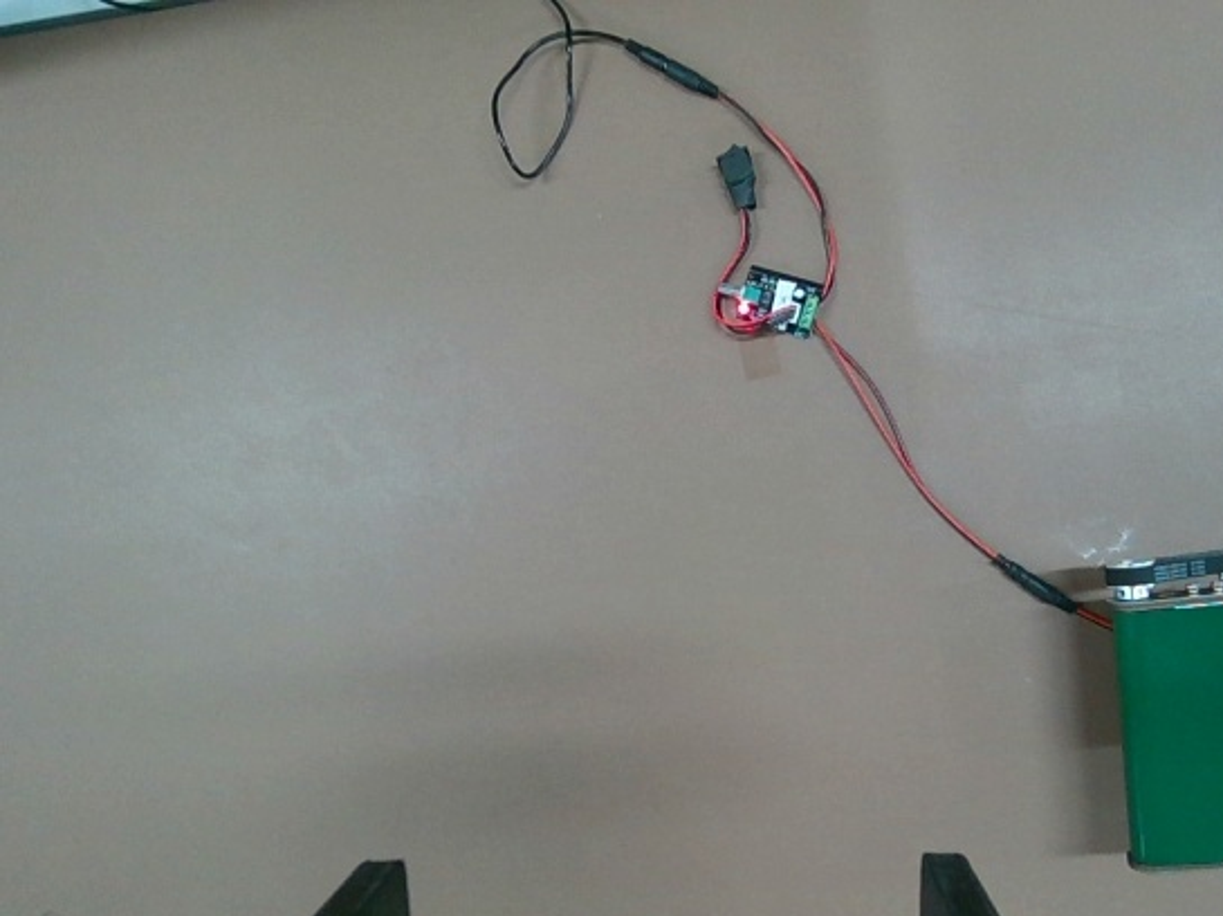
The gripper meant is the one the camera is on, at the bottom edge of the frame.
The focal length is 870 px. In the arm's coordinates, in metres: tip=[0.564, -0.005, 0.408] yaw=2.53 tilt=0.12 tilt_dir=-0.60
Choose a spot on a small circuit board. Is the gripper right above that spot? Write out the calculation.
Small circuit board: at (770, 290)
Where the gripper would land: (787, 585)
Offset right in the picture ≈ -0.006 m
Offset up in the picture ≈ 0.190 m
Picture right, in the arm's axes = (cos(yaw), sin(yaw)) = (cos(2.53), sin(2.53)) = (-0.819, 0.574)
Picture up, in the arm's axes = (-sin(yaw), cos(yaw)) = (-0.574, -0.819)
Move = offset right × picture right + offset up × picture up = -0.006 × (-0.819, 0.574) + 0.190 × (-0.574, -0.819) = (-0.104, -0.159) m
Target = tip + move = (0.564, -0.005) + (-0.104, -0.159) = (0.460, -0.164) m
Length of the move = √((-0.104)² + (-0.159)²) = 0.190 m
Lined up (within 0.02 m)? 0.190 ≥ 0.02, so no
